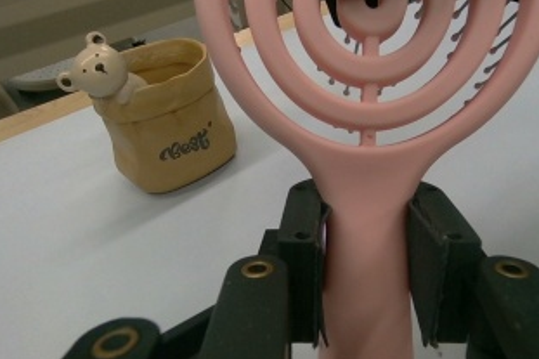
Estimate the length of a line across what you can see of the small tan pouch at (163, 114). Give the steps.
Real span ≈ 9.8 cm
Edges: (140, 47), (186, 182)
Span in the image = √((186 - 140)² + (182 - 47)²) = 143 px
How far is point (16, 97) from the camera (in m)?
1.615
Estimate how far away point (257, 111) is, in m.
0.082
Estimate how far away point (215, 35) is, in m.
0.079
